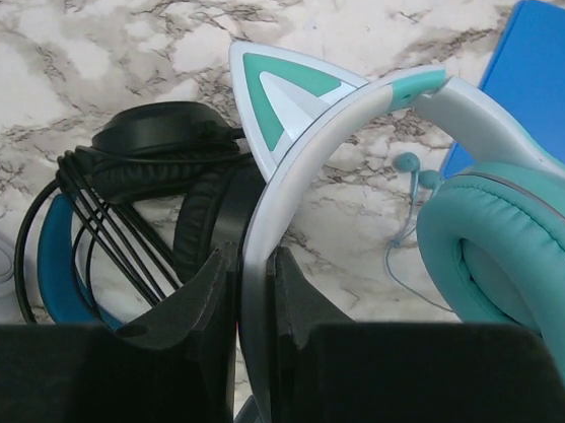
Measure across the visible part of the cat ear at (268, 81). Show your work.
Physical span ≈ 4.1 cm
Opposite edges: (232, 44), (310, 123)
Apparent span = √((310 - 232)² + (123 - 44)²) = 111 px
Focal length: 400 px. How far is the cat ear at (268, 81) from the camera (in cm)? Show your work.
Depth = focal length · physical span / apparent span = 400 · 4.1 / 111 = 14.8 cm
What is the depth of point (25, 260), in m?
0.33
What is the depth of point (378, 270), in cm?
32.3
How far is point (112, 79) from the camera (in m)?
0.34
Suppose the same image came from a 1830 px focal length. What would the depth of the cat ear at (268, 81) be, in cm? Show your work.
Depth = focal length · physical span / apparent span = 1830 · 4.1 / 111 = 67.6 cm
